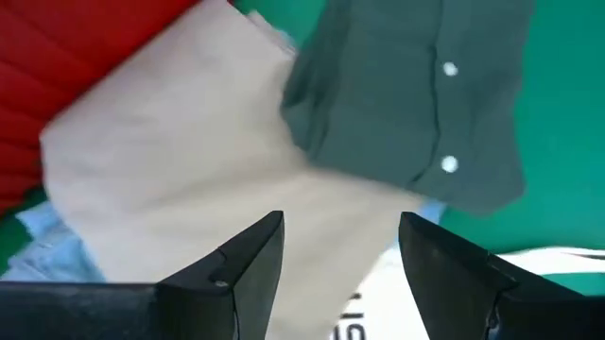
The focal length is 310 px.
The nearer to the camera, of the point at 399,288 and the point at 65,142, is the point at 65,142.
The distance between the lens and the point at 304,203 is 25.5 cm.
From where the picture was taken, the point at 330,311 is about 24.8 cm away.
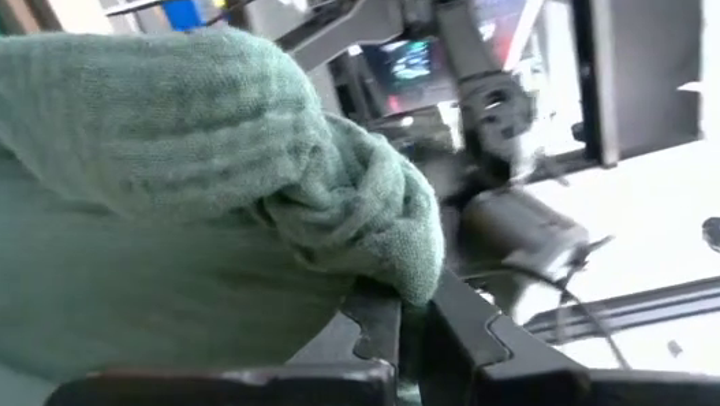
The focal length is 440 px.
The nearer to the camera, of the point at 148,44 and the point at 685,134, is the point at 148,44.
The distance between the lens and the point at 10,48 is 8.4 cm.
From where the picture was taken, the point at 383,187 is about 8.7 cm away.
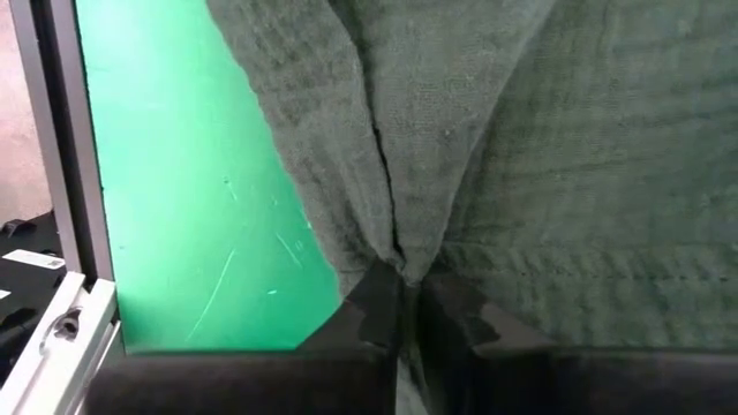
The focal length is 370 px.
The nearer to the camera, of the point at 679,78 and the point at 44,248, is the point at 679,78.
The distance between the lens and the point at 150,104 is 10.4 cm.
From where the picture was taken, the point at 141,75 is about 10.1 cm away.
